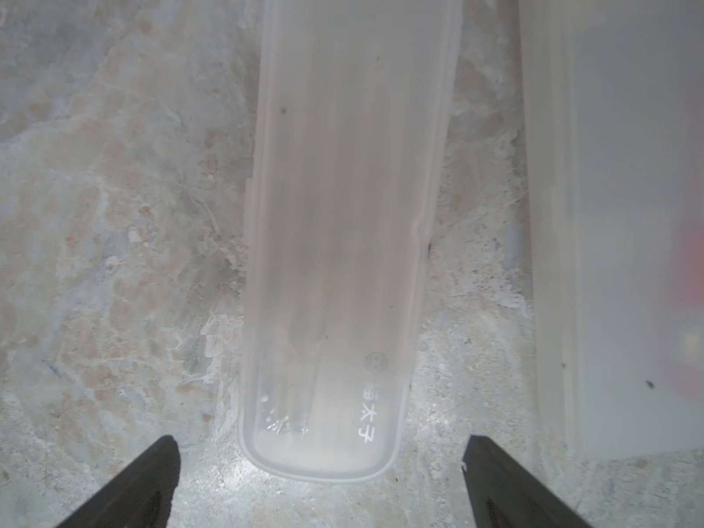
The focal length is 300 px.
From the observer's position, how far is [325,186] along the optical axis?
13.9 cm

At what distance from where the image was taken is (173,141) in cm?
13.0

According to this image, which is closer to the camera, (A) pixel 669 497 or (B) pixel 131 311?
(B) pixel 131 311

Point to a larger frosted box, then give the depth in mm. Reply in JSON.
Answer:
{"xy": [643, 229], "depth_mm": 137}

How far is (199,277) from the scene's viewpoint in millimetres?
135

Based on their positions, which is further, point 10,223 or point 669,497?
point 669,497

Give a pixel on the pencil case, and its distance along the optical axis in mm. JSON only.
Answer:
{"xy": [336, 238], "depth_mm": 141}

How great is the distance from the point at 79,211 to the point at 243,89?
0.09m

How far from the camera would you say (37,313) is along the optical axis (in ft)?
0.42

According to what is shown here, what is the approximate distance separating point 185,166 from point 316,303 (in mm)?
85

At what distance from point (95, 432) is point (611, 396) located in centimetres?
24.3

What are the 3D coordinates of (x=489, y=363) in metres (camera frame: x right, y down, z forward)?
(0.068, 0.047, 0.153)

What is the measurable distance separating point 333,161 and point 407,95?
0.141ft

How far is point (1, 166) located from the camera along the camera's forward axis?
12.3cm

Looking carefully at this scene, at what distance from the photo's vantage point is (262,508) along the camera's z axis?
147 mm

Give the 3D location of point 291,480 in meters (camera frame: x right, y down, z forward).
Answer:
(-0.032, 0.105, 0.147)

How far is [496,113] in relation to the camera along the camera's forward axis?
0.14m

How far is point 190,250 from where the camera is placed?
13.4cm
